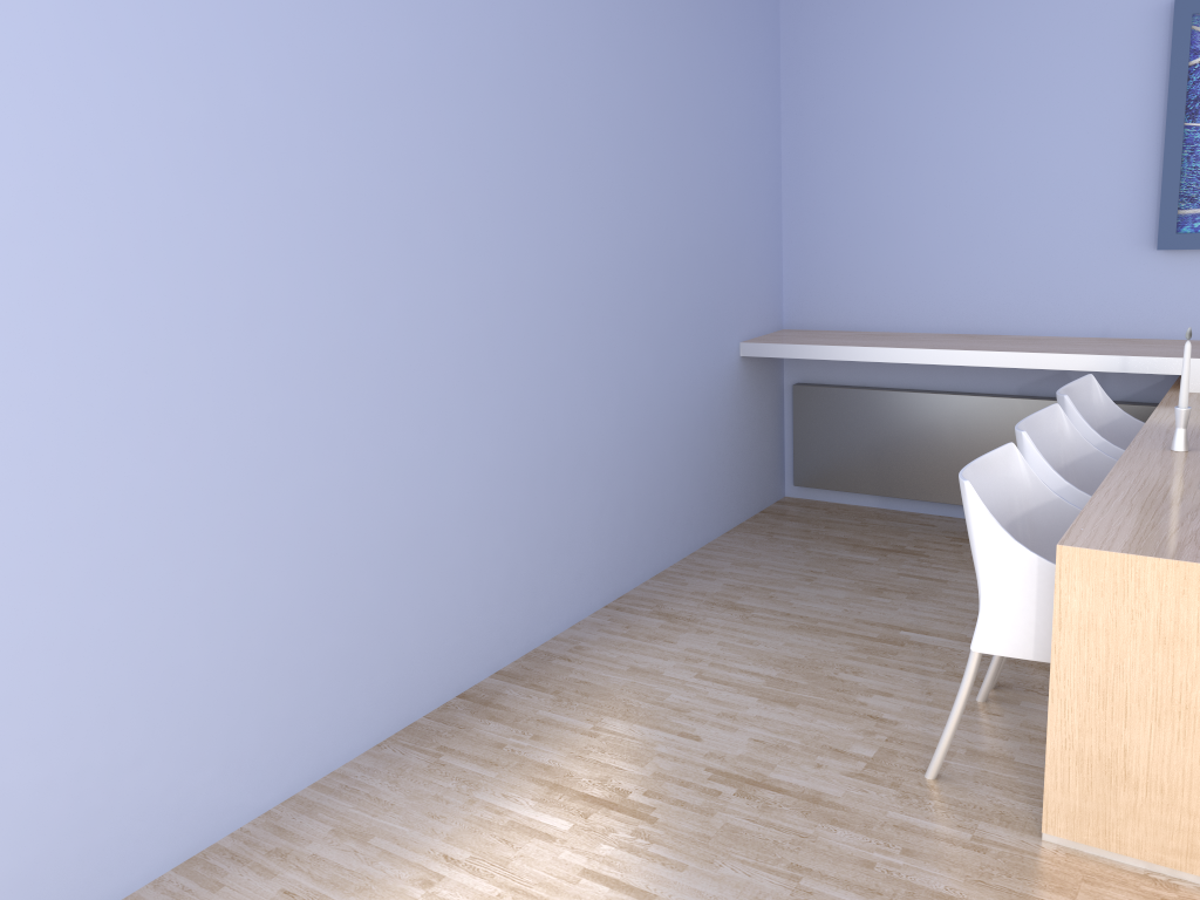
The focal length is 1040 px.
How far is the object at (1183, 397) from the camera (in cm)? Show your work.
Endpoints: (1191, 330), (1179, 452)
True size ≈ 34.0 cm
Size in the image = √((1191 - 1179)² + (452 - 330)²) = 123 px
Distance = focal length × true size / size in the image = 1040 × 34.0 / 123 = 287.5 cm
